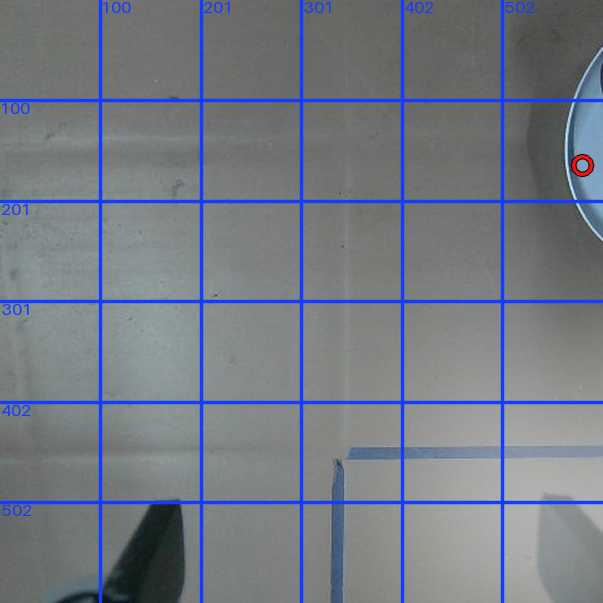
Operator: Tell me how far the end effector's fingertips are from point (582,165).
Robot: 337mm
